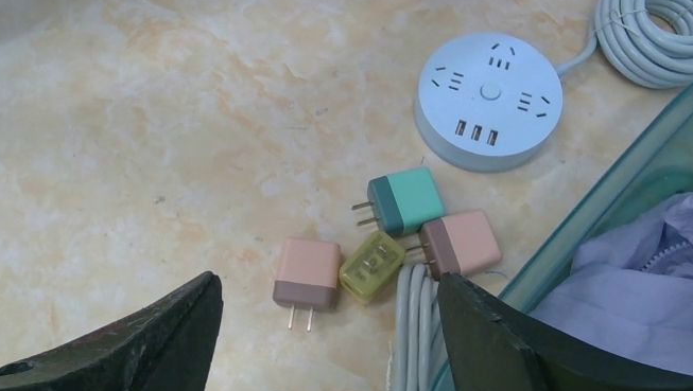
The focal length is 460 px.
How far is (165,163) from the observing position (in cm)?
36.2

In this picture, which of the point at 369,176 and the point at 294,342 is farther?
the point at 369,176

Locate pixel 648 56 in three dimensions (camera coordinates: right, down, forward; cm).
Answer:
(23.4, -10.7, 35.9)

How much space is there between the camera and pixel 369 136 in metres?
0.370

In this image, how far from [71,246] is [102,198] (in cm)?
4.2

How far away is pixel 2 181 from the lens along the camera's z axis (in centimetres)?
35.7

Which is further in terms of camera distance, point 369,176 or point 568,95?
point 568,95

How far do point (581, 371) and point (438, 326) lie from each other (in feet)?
0.774

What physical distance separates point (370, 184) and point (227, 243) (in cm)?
11.4

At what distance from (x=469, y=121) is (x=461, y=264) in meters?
0.108

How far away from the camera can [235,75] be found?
39.1 centimetres

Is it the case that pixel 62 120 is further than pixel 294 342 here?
Yes

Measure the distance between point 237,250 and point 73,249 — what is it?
4.84 inches

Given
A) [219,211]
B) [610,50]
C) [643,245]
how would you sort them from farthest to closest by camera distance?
[610,50], [219,211], [643,245]

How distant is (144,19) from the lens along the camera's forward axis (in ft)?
1.354

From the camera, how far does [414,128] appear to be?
372 millimetres

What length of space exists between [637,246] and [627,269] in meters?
0.032

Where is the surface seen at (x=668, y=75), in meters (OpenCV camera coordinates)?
(0.252, -0.094, 0.362)

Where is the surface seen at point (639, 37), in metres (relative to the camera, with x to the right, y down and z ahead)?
(0.226, -0.122, 0.358)

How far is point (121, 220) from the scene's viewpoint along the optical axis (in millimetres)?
345

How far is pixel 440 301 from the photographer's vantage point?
0.147 meters

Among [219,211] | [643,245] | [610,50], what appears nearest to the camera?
[643,245]

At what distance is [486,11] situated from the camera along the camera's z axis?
41.4 centimetres
